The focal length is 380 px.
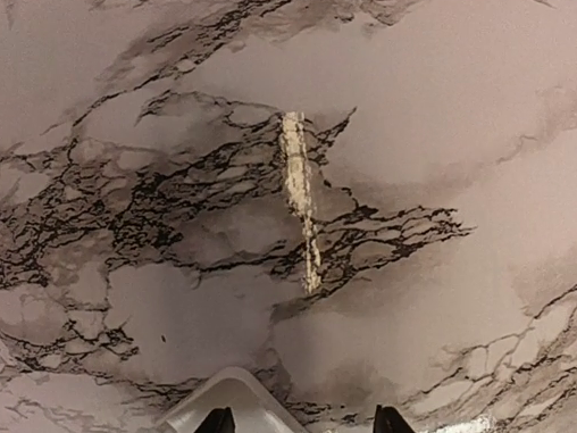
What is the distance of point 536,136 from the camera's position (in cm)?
12.8

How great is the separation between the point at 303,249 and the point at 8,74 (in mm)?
140

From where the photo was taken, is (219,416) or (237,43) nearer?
(219,416)

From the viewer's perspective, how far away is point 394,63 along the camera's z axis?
127mm

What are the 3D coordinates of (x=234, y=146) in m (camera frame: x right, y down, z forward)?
(-0.018, -0.023, 0.124)

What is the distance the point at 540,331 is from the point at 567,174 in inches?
2.53

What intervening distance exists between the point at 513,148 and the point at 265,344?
0.116 m

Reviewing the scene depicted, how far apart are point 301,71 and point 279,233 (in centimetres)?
5.6

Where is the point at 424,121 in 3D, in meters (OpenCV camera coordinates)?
(0.047, -0.034, 0.126)

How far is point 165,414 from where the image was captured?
11.7 centimetres

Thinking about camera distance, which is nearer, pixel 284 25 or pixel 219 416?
pixel 219 416

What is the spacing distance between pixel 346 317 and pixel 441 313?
3.4 centimetres

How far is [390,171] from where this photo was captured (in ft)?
0.409

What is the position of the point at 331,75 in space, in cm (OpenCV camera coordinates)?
(1.5, -4.9, 12.6)

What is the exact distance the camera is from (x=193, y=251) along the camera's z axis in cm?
12.1

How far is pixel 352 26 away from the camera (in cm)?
12.8

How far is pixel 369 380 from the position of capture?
0.120 meters

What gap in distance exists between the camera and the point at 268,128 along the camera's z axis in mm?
124

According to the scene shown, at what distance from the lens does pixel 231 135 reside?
124mm

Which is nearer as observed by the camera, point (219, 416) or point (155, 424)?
point (219, 416)

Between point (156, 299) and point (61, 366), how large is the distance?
0.159 feet
